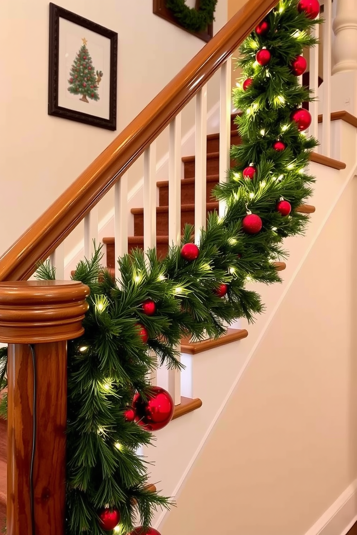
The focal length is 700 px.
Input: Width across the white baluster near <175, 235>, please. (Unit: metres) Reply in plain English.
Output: Somewhere near 0.03 m.
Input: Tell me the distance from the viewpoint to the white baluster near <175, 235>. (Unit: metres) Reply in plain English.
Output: It's roughly 1.97 m from the lens.
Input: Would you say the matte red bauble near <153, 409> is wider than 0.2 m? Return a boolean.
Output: false
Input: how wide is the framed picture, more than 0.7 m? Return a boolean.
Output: false
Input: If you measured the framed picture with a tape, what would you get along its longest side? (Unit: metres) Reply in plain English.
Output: Best guess, 0.48 m.
